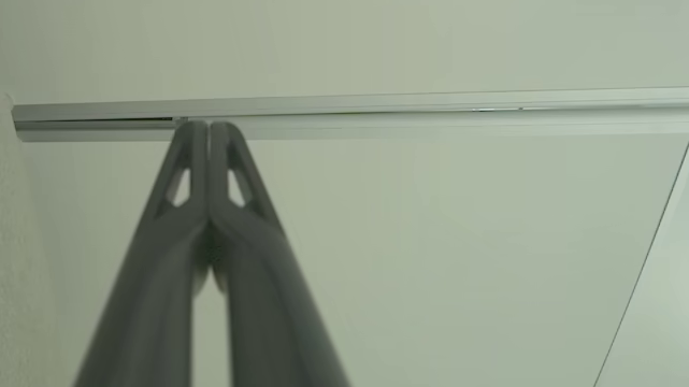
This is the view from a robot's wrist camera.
Between pixel (63,83) and pixel (106,34), how far is it, in inches?

~3.7 inches

Measure pixel (45,99) to pixel (97,82), straight line. (in inches)

~3.1 inches

Between pixel (647,118) and pixel (316,196), how far is it, in inches?

~18.3 inches

Which would the camera see as farther away: pixel (647,118) or pixel (63,83)?

pixel (647,118)

What is the depth value of pixel (106,34), in inches?

~24.4 inches

